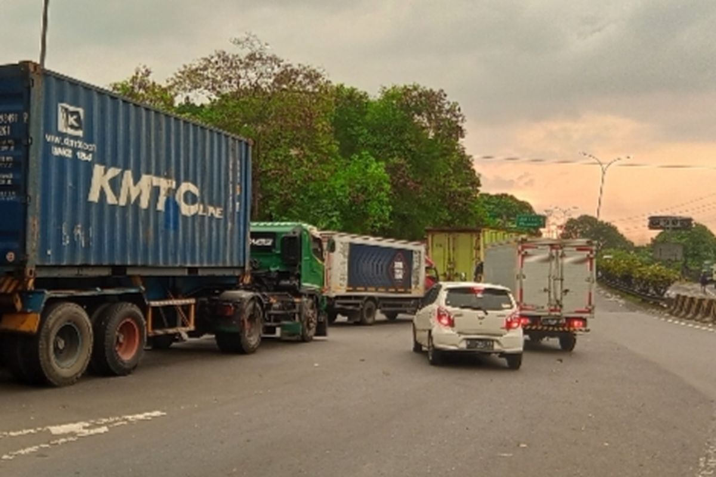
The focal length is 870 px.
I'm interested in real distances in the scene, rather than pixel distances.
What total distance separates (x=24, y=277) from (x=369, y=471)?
5.58 meters

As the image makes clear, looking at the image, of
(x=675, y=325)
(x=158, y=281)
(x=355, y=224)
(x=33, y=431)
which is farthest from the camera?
(x=355, y=224)

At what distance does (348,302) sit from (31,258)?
16497mm

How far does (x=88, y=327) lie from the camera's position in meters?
11.6

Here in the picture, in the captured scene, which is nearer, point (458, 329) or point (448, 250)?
point (458, 329)

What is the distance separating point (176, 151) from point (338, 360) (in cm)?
476

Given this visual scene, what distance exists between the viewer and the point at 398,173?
2088 inches

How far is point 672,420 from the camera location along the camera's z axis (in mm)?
9969

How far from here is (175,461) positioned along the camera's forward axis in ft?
23.0

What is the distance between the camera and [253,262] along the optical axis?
18906 millimetres

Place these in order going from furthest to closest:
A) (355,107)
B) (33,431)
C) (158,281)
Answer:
(355,107) → (158,281) → (33,431)

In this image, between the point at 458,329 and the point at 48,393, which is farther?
the point at 458,329

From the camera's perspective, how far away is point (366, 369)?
14.2 metres

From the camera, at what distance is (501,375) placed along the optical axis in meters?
14.2

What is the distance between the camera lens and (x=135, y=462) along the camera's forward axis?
6922 mm

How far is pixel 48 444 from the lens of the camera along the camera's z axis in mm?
7559

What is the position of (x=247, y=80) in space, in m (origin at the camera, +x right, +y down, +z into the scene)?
(-4.60, -6.62, 36.44)

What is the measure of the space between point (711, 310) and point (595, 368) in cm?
2222

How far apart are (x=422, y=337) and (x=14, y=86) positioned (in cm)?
887

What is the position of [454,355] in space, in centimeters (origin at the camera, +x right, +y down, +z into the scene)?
(188, 227, 1692)

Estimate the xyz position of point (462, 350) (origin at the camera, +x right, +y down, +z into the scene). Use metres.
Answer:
(1.78, 1.91, 14.83)

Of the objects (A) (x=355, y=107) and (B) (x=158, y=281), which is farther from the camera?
(A) (x=355, y=107)

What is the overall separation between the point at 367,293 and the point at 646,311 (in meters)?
22.0
